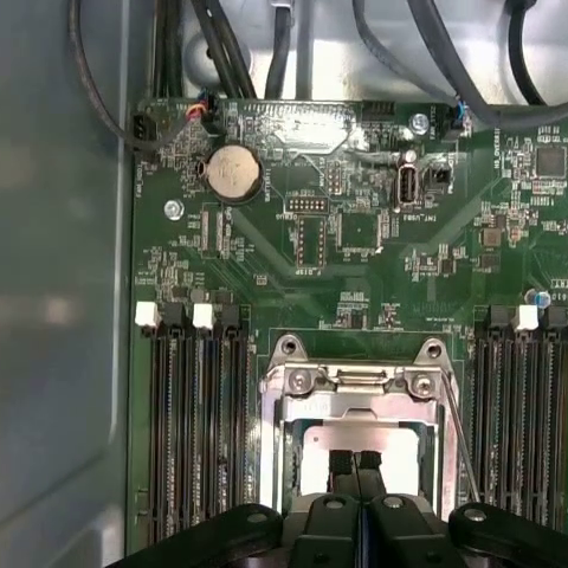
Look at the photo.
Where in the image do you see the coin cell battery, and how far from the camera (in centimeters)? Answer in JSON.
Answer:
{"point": [233, 173], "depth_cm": 17.6}
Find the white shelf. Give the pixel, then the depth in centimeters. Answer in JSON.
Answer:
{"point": null, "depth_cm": null}
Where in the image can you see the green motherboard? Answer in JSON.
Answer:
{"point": [343, 236]}
